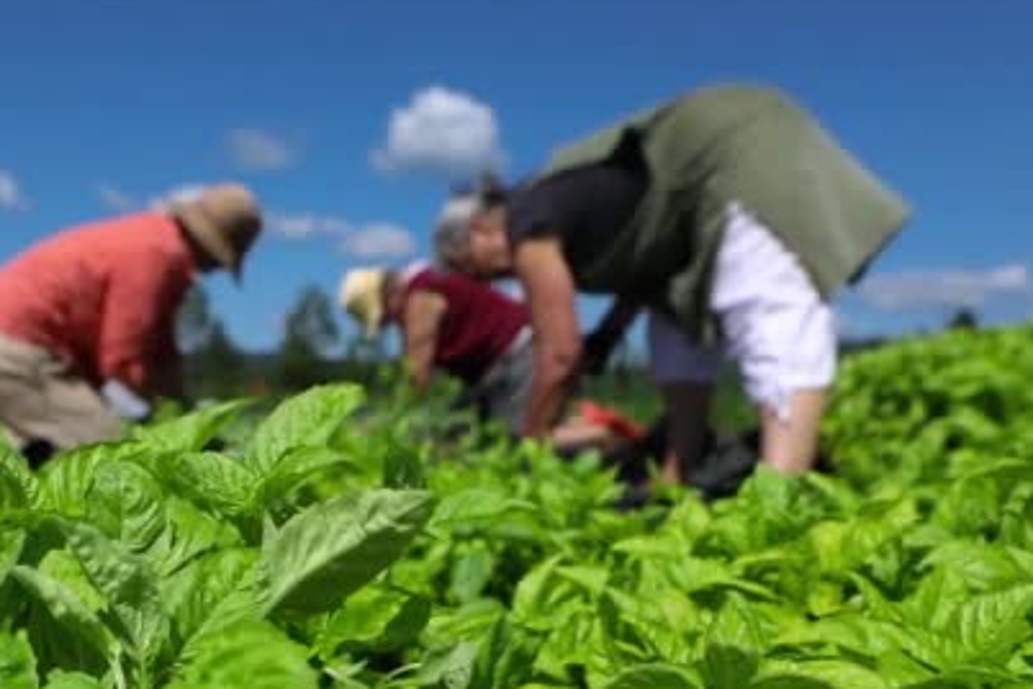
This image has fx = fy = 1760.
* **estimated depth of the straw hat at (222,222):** 15.7 feet
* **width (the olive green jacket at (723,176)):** 1.8 feet
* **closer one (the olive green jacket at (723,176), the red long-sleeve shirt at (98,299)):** the olive green jacket
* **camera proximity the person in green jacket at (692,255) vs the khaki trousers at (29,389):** the person in green jacket
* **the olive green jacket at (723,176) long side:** 2.6 feet
